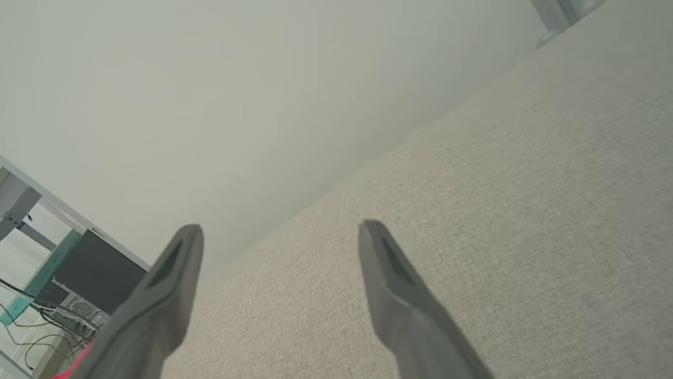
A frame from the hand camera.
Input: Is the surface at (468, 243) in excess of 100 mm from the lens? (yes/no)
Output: yes
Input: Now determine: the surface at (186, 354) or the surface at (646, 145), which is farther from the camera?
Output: the surface at (186, 354)
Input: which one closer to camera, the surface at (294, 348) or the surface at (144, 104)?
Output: the surface at (294, 348)
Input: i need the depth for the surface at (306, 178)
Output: 796 mm
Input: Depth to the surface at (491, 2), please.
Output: 637 mm
